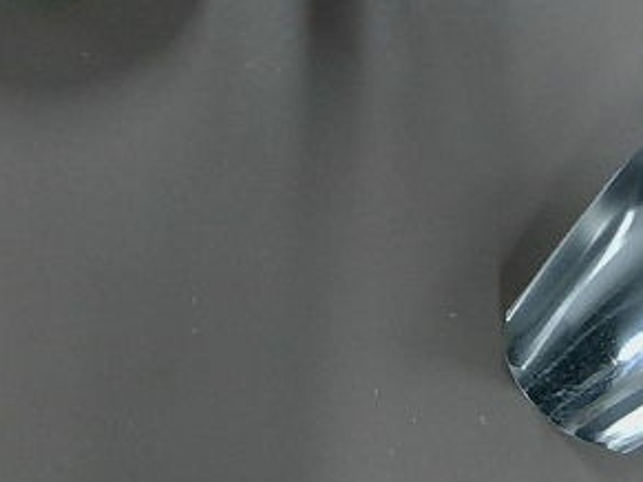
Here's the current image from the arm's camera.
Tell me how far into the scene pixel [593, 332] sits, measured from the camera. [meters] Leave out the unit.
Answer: 0.392
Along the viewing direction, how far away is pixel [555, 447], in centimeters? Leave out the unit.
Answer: 40.7
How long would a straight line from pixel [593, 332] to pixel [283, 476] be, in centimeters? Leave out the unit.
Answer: 13.5
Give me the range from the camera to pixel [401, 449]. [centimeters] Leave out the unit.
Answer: 41.1
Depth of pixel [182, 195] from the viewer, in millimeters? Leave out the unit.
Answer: 431
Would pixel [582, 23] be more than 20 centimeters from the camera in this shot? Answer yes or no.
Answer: Yes
